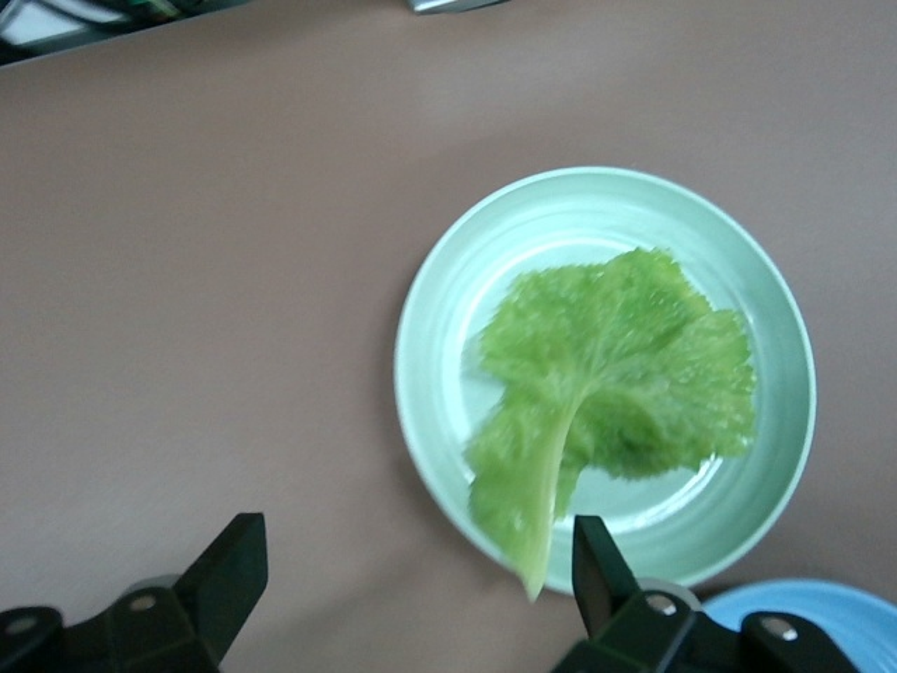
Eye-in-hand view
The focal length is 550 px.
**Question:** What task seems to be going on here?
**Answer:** A robot gripper seems to be handling food, either picking up a lettuce leaf from a plate or having just placed it there.

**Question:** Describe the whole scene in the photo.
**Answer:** A pale mint-green plate holding a green lettuce leaf sits on a plain brownish surface. Two black gripper jaws reach in from the bottom edge, and part of a blue round dish shows in the lower right corner. Some dark cables are partly visible in the upper left corner.

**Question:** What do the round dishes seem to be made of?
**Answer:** They seem to be made of plastic.

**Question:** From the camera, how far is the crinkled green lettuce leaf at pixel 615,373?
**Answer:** about 246 millimeters

